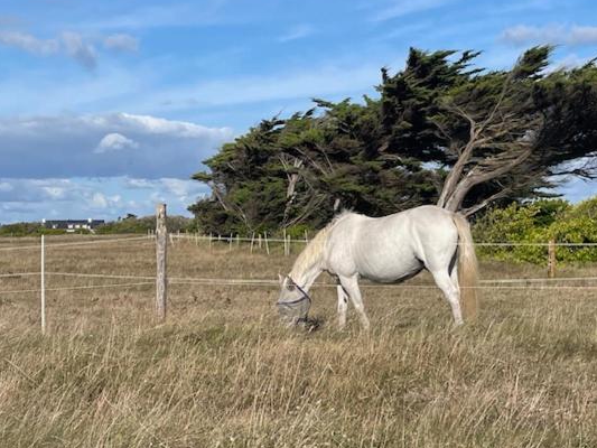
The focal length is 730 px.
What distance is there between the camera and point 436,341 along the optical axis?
5844 millimetres

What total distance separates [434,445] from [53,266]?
67.9ft

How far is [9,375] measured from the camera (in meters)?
4.76

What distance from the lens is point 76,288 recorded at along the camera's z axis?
13.4 metres

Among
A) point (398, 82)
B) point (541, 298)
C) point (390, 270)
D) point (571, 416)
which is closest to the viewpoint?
point (571, 416)

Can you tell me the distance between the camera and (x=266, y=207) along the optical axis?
34687 mm

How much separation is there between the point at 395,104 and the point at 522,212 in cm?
508

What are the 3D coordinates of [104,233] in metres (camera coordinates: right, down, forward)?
(-18.30, 0.91, 68.92)

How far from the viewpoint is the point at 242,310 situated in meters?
9.45

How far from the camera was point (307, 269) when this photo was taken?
9.10m

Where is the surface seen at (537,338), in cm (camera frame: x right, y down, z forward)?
(214, 103, 645)

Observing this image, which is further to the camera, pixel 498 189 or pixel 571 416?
pixel 498 189

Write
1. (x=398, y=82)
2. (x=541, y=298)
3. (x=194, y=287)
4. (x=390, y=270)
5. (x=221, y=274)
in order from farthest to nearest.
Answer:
(x=398, y=82) > (x=221, y=274) > (x=194, y=287) > (x=541, y=298) > (x=390, y=270)

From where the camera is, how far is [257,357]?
5.13m

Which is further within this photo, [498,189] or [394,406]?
[498,189]

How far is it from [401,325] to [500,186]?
59.5 ft

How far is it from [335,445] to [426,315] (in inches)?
232

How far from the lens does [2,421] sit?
346 centimetres

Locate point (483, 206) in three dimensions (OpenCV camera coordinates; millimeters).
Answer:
(6323, -594, 24691)

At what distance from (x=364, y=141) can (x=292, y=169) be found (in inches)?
111

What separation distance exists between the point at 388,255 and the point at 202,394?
15.1 ft

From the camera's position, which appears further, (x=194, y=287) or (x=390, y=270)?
(x=194, y=287)

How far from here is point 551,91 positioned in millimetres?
19758
